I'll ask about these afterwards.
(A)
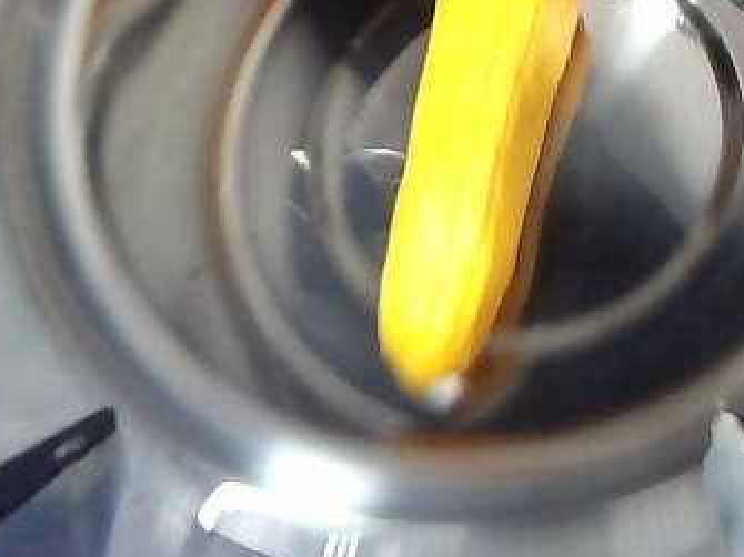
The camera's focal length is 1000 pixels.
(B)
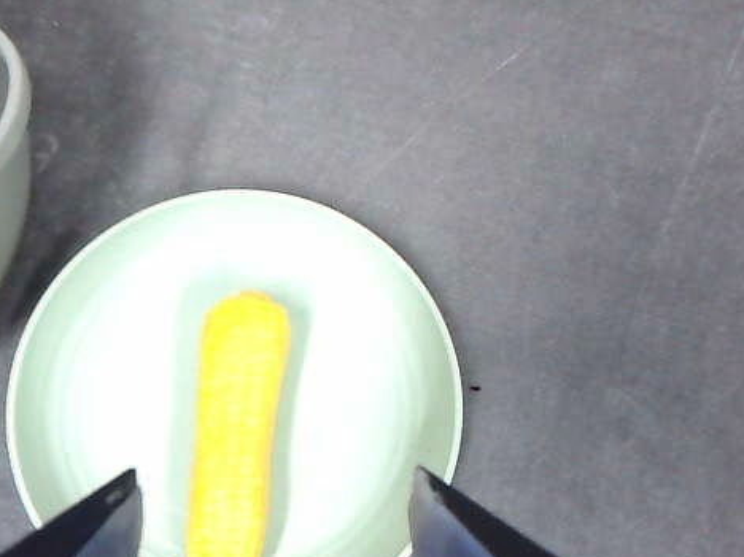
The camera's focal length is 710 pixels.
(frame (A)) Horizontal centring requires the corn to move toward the left.
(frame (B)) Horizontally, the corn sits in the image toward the left.
